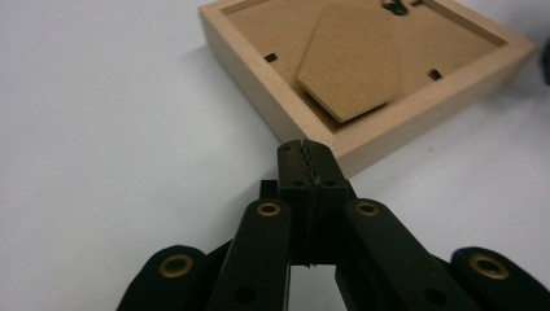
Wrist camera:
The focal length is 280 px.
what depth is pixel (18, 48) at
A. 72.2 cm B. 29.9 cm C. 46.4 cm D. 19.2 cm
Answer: D
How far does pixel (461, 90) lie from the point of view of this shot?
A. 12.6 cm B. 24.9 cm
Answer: A
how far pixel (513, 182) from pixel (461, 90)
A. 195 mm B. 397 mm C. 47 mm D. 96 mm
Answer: C
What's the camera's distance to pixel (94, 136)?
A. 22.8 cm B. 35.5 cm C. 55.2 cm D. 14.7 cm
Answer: D
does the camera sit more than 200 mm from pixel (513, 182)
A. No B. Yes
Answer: A
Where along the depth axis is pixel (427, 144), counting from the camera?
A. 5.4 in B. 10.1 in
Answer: A
